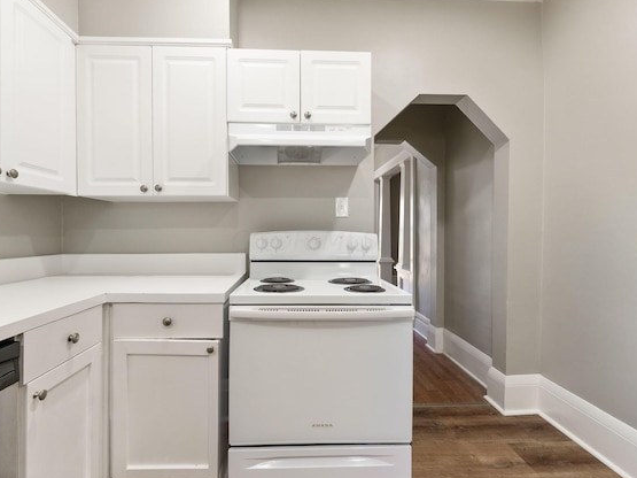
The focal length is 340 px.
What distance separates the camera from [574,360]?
80.4 inches

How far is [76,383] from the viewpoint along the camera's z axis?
121 cm

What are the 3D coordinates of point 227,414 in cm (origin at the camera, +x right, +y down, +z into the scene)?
(-42, 81, 155)

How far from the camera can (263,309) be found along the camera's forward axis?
1424mm

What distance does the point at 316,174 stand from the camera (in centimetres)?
217

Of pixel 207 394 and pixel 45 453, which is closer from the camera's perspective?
pixel 45 453

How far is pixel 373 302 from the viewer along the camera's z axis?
4.80 feet

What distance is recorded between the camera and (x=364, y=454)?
1.45 metres

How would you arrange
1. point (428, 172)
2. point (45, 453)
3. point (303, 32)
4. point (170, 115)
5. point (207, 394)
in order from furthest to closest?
1. point (428, 172)
2. point (303, 32)
3. point (170, 115)
4. point (207, 394)
5. point (45, 453)

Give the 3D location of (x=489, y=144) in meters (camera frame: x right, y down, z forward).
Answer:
(1.29, -0.72, 2.64)

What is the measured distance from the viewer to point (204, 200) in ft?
6.58

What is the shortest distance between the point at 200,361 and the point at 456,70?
229cm

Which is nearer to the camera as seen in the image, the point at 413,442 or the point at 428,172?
the point at 413,442

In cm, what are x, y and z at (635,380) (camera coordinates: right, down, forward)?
(150, 67, 168)

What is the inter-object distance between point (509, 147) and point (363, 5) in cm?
132

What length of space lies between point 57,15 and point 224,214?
1.27 m

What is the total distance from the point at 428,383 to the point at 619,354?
129 cm

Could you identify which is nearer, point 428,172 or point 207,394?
point 207,394

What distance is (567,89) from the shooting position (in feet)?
6.88

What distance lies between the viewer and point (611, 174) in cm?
180

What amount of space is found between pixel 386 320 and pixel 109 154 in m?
1.61

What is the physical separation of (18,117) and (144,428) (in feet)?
4.53

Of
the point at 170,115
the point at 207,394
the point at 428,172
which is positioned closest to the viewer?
the point at 207,394
